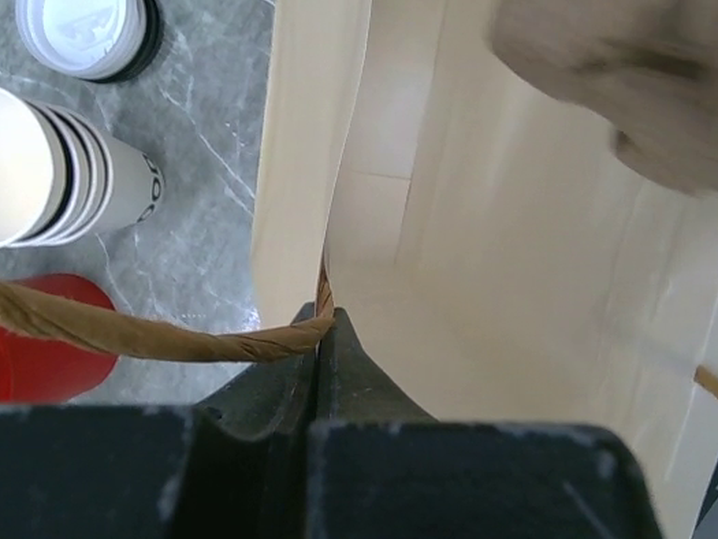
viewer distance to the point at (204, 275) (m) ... 0.444
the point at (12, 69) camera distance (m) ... 0.442
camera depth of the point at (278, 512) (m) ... 0.057
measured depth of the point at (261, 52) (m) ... 0.426
